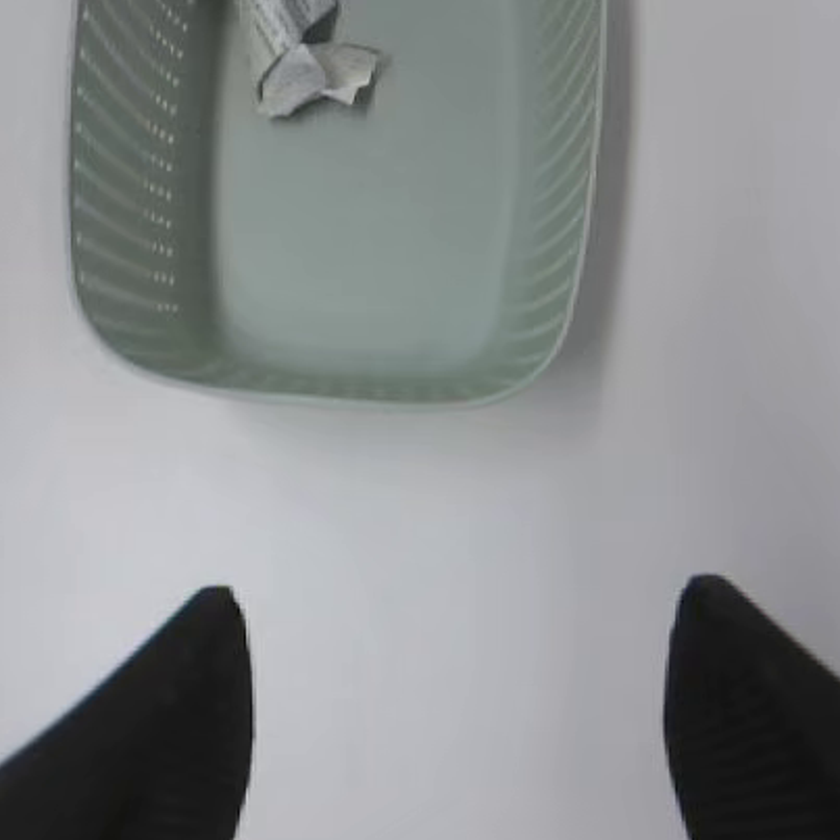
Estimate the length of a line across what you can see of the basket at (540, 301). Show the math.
True size: about 15.7 cm
Edges: (69, 195), (593, 195)
Apparent size = 593 - 69 = 524 px
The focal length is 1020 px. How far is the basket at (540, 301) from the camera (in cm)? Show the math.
Distance = focal length * true size / apparent size = 1020 * 15.7 / 524 = 30.6 cm
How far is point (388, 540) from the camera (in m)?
0.375
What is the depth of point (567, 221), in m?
0.333
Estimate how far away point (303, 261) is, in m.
0.376
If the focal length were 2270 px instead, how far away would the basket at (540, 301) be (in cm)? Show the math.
Distance = focal length * true size / apparent size = 2270 * 15.7 / 524 = 68.0 cm
